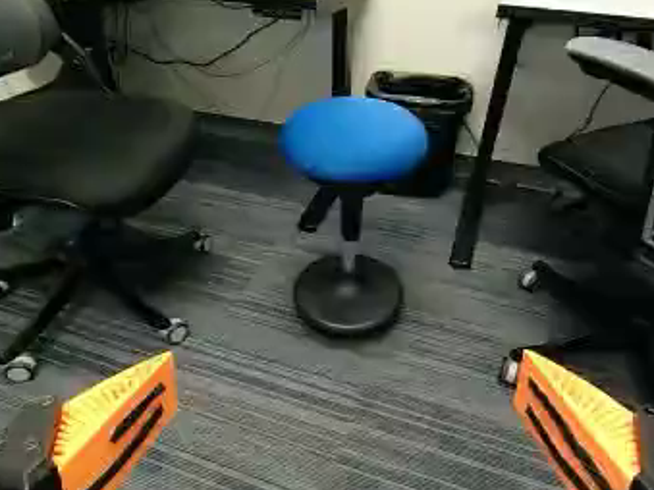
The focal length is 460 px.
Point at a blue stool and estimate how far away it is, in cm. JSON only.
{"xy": [352, 143], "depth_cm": 91.0}
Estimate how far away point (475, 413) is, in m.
1.100
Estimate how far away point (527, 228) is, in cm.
165.4
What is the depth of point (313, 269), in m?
1.357
